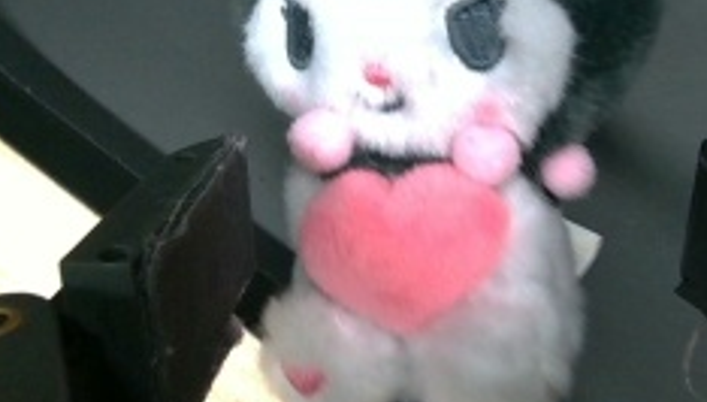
Depth comparison between the surface at (497,116) and the surface at (200,80): which is farther? Reply in plain English.
It would be the surface at (200,80).
Depth comparison between the surface at (684,210) and the surface at (557,4): which is farther? Reply in plain English.
It would be the surface at (684,210).
Check whether the distance from the camera to the surface at (294,379) is below 14cm. (yes/no)
yes
How far from the camera would you say the surface at (539,385) is? Reply in plain English.
It's 9.5cm away.
